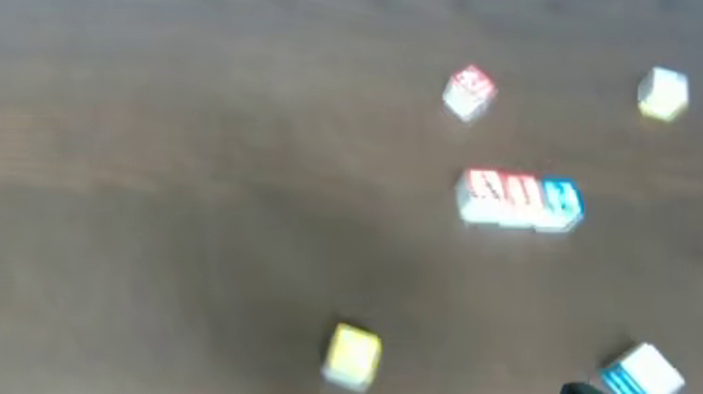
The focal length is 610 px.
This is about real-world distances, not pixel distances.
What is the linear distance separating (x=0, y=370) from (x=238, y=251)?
0.192m

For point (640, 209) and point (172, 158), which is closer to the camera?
point (172, 158)

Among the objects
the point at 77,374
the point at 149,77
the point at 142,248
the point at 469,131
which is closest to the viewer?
the point at 77,374

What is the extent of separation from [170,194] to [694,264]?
0.443 m

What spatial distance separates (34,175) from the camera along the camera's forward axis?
18.53 inches

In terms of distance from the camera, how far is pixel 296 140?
1.764 ft

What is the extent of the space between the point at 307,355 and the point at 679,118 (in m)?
0.443

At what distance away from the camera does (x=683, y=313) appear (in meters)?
0.522

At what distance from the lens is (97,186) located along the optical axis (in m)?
0.477

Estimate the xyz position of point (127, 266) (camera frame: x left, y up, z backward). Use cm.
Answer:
(17.3, -5.4, -44.8)

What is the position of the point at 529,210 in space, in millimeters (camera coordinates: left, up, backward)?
(-142, -11, -518)

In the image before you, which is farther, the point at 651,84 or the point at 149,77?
the point at 651,84

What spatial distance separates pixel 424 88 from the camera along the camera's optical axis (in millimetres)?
598

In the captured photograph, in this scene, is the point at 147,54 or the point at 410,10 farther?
the point at 410,10

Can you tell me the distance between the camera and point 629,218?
56.1 centimetres

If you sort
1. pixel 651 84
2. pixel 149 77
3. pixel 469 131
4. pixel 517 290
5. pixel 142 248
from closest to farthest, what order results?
pixel 142 248, pixel 517 290, pixel 149 77, pixel 469 131, pixel 651 84

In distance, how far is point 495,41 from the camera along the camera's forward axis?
64.7 cm

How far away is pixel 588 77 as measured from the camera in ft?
2.112

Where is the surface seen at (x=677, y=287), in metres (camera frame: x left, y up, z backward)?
(-0.264, -0.074, -0.534)

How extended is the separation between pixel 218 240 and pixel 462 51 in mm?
324

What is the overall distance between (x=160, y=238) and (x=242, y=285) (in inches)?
2.99

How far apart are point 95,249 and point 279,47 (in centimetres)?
26.9

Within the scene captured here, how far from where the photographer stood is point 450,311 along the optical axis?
0.483 metres
